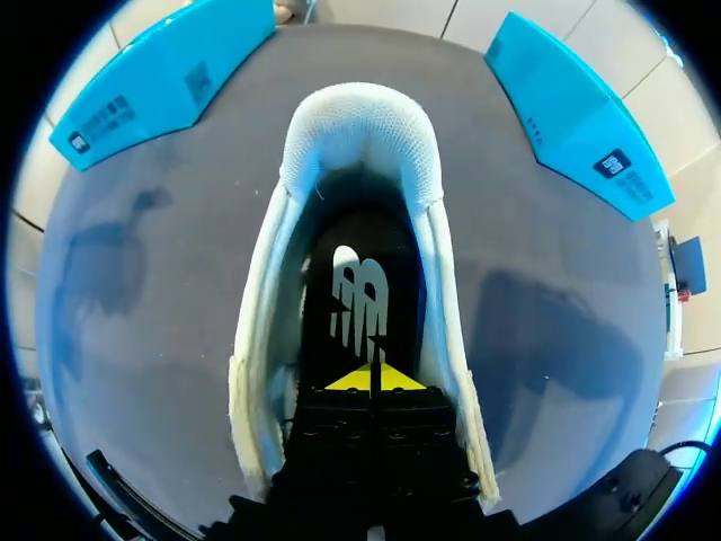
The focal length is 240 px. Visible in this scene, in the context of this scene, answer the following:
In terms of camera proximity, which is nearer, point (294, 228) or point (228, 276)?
point (294, 228)

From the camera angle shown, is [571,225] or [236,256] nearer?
[236,256]

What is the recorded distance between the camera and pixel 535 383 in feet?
0.541

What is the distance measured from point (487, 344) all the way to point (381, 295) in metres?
0.113

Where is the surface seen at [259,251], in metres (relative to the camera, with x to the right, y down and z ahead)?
(-0.039, -0.008, 0.072)

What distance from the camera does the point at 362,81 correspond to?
20.4 centimetres

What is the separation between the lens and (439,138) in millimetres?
199

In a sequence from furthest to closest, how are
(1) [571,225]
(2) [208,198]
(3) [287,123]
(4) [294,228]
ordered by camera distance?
(1) [571,225], (3) [287,123], (2) [208,198], (4) [294,228]

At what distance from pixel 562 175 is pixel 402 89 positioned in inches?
9.30

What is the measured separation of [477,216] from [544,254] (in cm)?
8.6

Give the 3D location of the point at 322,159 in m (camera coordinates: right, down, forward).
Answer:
(-0.017, -0.038, 0.069)

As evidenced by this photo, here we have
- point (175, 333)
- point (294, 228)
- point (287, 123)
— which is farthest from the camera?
point (287, 123)

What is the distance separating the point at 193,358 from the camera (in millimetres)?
130

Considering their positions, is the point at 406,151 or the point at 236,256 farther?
the point at 236,256

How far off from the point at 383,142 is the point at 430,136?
0.014 m

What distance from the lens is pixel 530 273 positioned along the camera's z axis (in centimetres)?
18.4

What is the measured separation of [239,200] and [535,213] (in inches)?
10.89

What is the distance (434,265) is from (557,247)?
0.703 ft

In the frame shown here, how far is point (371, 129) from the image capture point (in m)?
0.057

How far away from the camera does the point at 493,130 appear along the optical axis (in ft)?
0.714

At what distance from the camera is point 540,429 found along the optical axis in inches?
6.16

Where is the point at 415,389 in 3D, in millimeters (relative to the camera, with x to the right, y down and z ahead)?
(14, 41, 80)

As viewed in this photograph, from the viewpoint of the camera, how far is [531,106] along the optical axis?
8.09 inches
